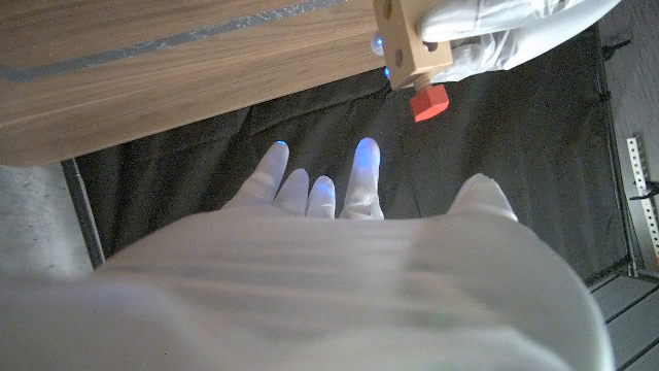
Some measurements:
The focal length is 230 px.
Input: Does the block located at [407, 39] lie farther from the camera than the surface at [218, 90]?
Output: No.
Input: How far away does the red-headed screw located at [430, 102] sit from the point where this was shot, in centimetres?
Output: 14.7
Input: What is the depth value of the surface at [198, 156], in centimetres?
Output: 54.1
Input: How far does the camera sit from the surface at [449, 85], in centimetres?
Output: 66.1
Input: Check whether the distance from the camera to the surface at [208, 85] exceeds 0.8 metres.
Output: No.
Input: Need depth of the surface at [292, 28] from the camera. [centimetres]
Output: 35.5
